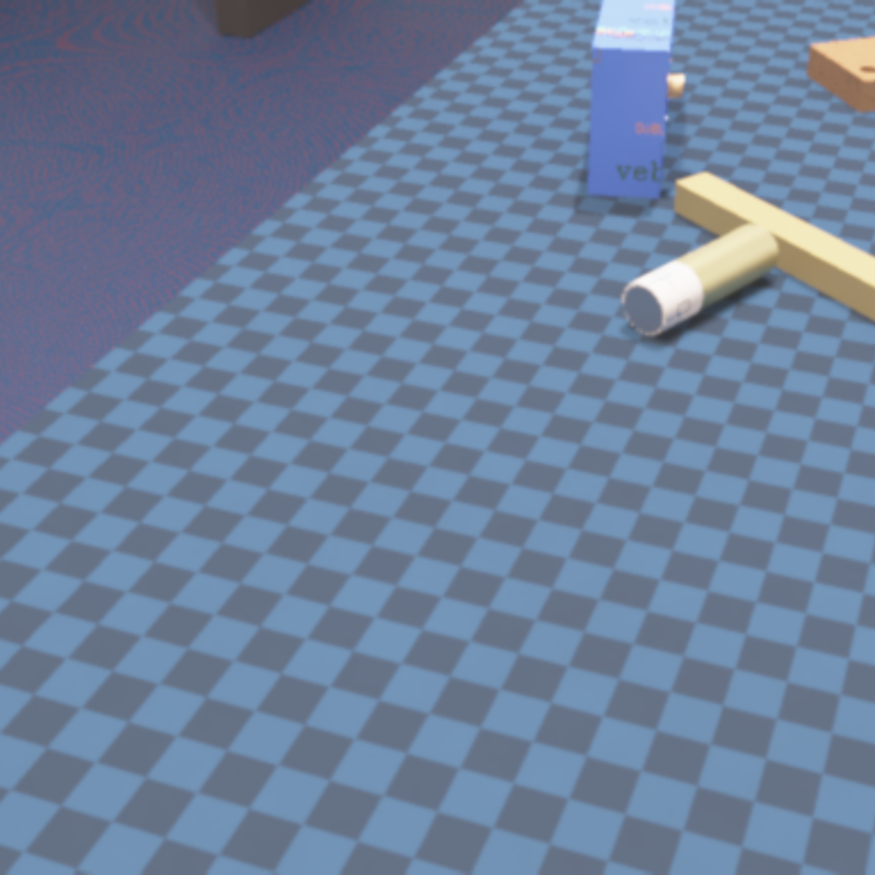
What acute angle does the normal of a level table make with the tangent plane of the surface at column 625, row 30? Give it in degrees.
90
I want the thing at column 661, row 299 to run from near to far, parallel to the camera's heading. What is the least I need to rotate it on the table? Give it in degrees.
49
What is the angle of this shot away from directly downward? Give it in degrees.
55
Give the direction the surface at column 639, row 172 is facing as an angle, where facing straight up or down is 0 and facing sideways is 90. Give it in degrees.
90
